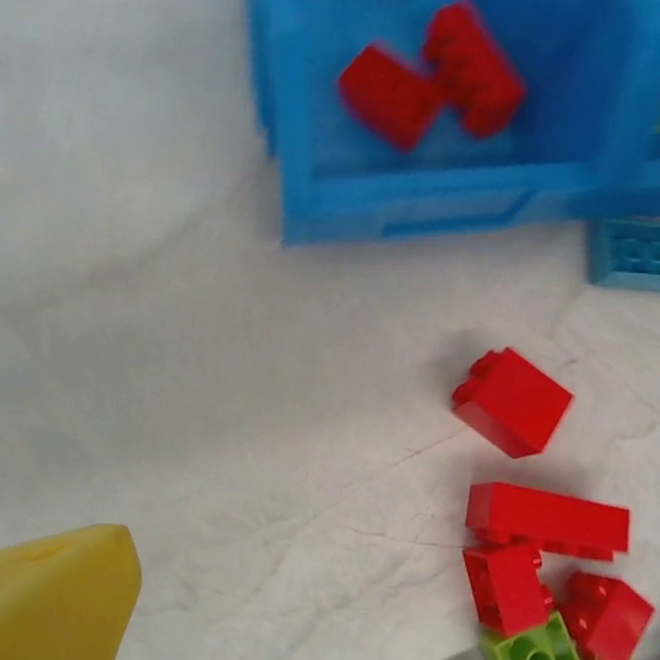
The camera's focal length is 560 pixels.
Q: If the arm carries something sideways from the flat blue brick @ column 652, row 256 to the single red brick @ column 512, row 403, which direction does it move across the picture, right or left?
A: left
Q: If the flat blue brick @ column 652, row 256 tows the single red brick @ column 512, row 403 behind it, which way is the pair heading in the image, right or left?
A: right
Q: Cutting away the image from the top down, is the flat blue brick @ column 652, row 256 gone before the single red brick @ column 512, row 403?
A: yes
